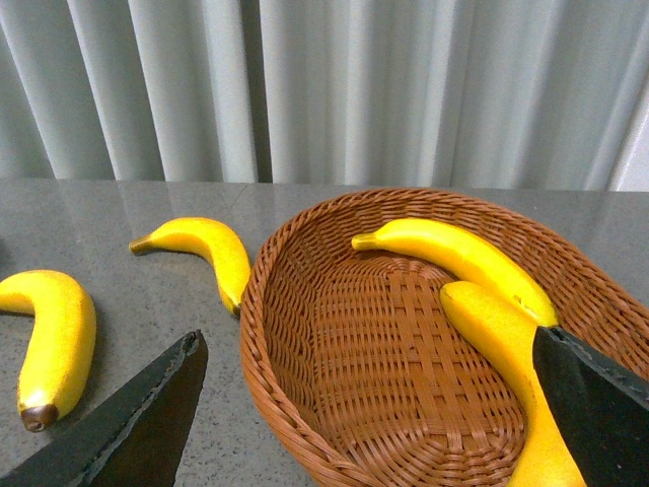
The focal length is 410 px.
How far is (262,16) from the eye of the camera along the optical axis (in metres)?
0.519

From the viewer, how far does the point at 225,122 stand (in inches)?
23.92

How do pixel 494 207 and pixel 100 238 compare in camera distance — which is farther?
pixel 100 238

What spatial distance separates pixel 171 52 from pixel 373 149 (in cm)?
32.3

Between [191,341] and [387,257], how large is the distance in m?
0.329

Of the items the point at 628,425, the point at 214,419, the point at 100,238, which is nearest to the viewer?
the point at 628,425

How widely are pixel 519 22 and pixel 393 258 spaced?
0.385 meters

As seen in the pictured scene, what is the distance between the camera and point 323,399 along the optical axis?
0.868ft

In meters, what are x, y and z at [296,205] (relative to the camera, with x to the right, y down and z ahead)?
(-0.040, -0.060, 0.561)

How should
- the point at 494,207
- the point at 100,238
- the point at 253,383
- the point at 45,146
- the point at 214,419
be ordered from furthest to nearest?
the point at 45,146, the point at 100,238, the point at 494,207, the point at 214,419, the point at 253,383

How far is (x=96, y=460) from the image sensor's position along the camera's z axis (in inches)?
2.39

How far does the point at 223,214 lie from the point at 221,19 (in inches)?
10.09

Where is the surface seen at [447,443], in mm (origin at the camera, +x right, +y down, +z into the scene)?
(73, 117, 239)

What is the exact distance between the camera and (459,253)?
363mm

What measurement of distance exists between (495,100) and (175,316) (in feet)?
1.733

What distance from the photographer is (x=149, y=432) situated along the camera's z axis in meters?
0.073

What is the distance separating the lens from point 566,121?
0.598 m

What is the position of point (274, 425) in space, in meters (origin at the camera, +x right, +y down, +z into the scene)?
(-0.023, 0.081, 0.183)

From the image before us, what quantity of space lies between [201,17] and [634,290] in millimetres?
617

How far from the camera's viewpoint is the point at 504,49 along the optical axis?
554 mm

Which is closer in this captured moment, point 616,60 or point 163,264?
point 163,264

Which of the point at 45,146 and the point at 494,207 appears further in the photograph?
the point at 45,146

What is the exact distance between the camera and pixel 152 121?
63.5 cm
